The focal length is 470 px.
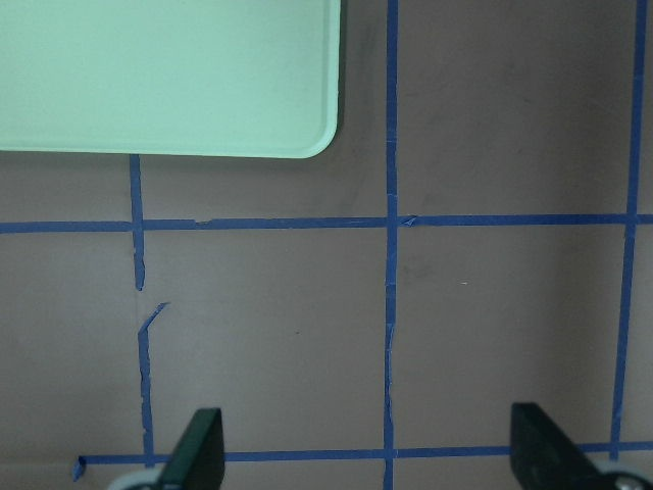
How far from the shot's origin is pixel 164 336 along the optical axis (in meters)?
0.471

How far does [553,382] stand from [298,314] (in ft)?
0.900

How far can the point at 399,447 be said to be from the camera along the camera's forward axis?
1.628 feet

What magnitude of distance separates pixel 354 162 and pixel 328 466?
1.031 ft

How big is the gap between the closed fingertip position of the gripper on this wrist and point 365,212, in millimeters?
315

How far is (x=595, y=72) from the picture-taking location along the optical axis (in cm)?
44.9

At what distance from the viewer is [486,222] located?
0.466m

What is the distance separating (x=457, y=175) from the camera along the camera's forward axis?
0.458 meters

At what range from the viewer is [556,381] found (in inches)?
19.33

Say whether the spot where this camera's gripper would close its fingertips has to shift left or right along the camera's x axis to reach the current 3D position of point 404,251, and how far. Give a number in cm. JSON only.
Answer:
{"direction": "right", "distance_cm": 6.3}

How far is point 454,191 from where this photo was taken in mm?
461

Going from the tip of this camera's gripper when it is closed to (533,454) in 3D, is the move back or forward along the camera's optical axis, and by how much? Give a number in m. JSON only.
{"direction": "back", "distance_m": 0.031}

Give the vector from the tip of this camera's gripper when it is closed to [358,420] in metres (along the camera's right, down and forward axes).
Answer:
(0.020, 0.122, 0.330)

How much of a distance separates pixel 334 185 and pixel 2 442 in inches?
16.85

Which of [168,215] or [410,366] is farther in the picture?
[410,366]

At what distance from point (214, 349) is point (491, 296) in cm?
28.3

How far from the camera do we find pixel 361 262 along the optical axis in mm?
467

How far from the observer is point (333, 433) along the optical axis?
0.491m

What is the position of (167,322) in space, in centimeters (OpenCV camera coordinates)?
(-15.8, 7.5, 46.9)

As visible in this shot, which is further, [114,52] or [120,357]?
[120,357]

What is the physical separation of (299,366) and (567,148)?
340mm

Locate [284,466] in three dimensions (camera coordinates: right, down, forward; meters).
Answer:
(-0.046, 0.229, 0.495)

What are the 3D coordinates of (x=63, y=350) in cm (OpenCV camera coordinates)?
(-26.3, 10.3, 47.0)

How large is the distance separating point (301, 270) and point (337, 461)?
0.208 metres

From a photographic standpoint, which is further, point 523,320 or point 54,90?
point 523,320
